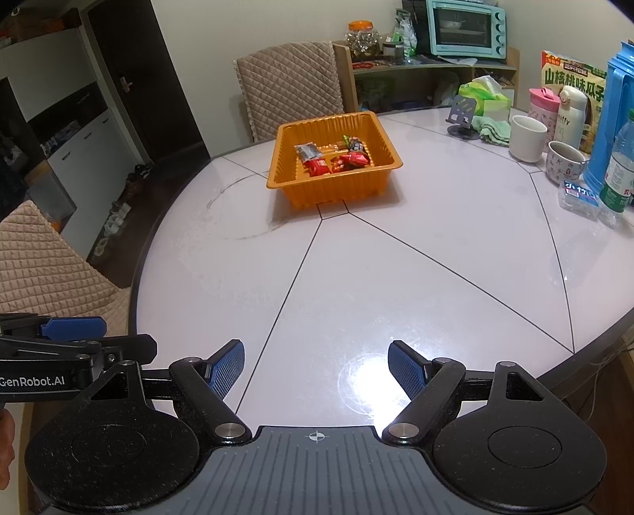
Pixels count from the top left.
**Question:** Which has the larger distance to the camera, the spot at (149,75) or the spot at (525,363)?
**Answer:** spot at (149,75)

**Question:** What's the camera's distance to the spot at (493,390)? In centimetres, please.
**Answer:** 6.7

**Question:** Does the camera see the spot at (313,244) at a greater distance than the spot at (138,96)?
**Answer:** No.

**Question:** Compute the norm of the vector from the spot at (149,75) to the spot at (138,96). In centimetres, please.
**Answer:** 26.7

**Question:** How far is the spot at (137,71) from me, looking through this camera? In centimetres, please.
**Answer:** 204.9

